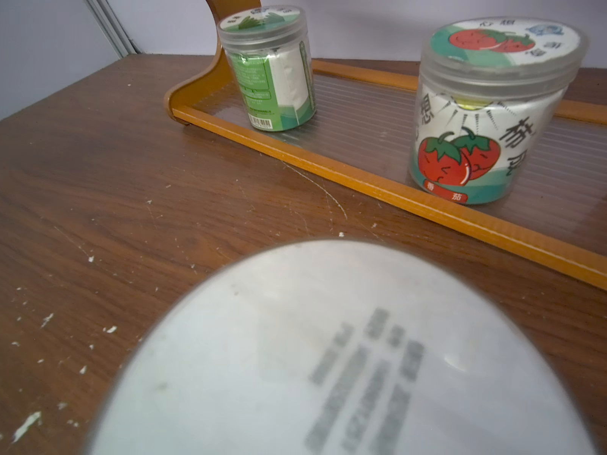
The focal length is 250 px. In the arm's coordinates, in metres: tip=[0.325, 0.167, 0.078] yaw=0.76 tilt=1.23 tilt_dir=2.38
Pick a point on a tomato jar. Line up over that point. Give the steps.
Tomato jar: at (500, 67)
Where the gripper would land: (338, 409)
Error right in the picture: about 0.097 m
Error up in the picture: about 0.118 m
Picture right, in the arm's axes = (cos(yaw), sin(yaw)) = (cos(0.76), sin(0.76)) = (0.725, 0.689)
Picture up, in the arm's axes = (-sin(yaw), cos(yaw)) = (-0.689, 0.725)
Move = error right * picture right + error up * picture up = 0.097 * (0.725, 0.689) + 0.118 * (-0.689, 0.725) = (-0.011, 0.152) m
Target = tip + move = (0.325, 0.167) + (-0.011, 0.152) = (0.314, 0.319) m
Length of the move = sqrt((-0.011)^2 + 0.152^2) = 0.152 m
Lined up before the move (within 0.02 m)? 0.152 >= 0.02, so no
